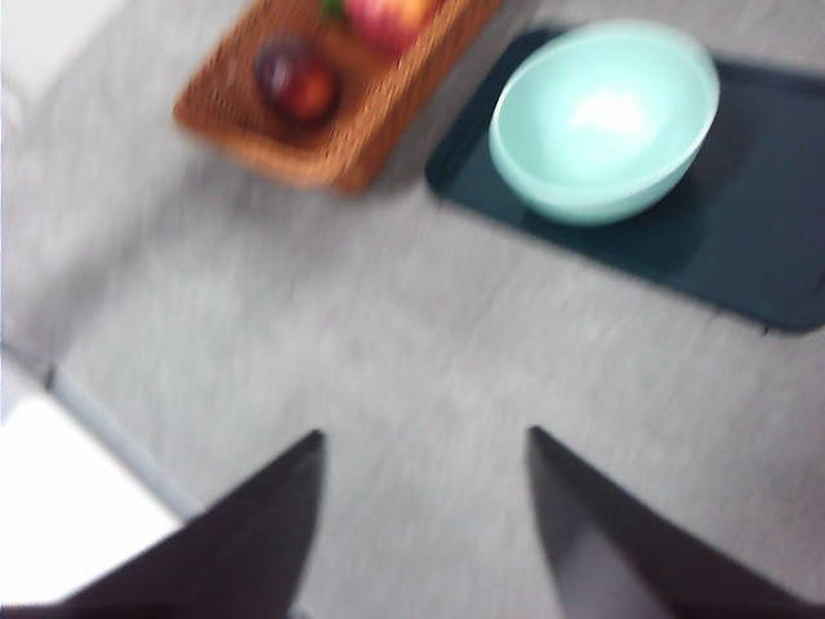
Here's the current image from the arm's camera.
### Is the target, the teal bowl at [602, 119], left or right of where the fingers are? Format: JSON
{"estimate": "right"}

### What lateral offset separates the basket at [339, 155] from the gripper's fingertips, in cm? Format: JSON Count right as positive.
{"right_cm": -5}

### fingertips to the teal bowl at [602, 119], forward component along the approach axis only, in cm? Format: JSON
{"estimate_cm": 29}

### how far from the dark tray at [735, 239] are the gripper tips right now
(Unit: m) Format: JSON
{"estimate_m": 0.28}

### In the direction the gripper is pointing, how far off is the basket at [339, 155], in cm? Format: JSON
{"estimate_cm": 28}

